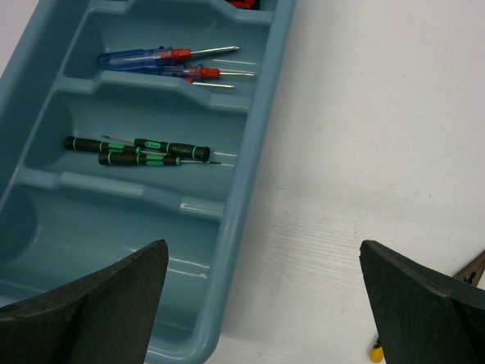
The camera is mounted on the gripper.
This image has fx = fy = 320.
Input: How far to the left or right of where the gripper is pointing is the tray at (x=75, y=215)?
Output: left: 8.4 inches
Input: sideways offset the screwdriver at (x=123, y=61) vs gripper
Output: left: 6.8 inches
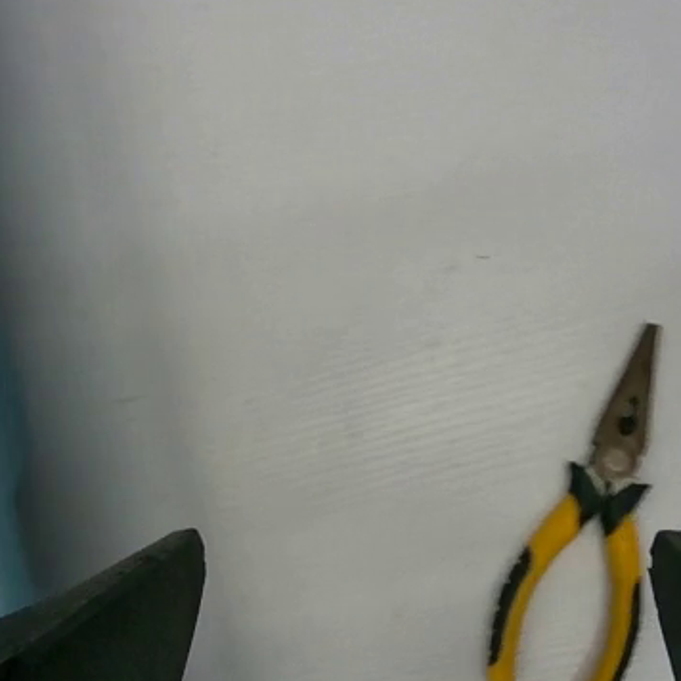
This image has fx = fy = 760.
Input: How far to the left or right of where the gripper is pointing is the pliers?
Output: right: 2.8 inches
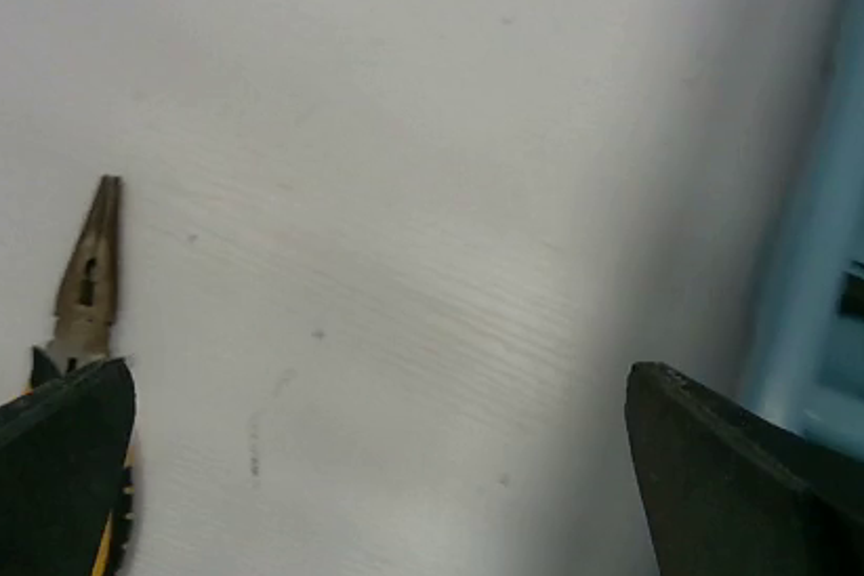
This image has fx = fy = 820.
Input: How far to the left or right of where the gripper is pointing is the yellow-handled pliers?
Output: left: 4.4 inches
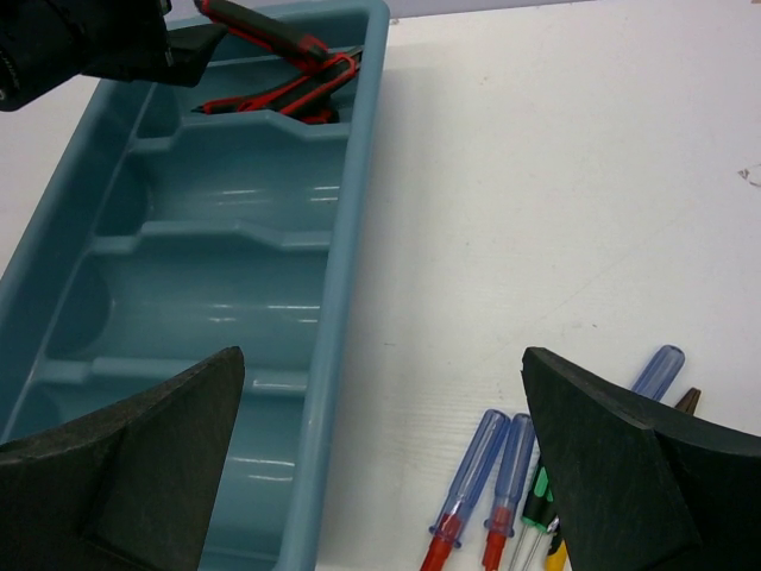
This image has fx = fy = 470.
Input: How far to the left or right of where the gripper is pointing is the screwdriver at (x=469, y=482)?
Output: right: 2.3 inches
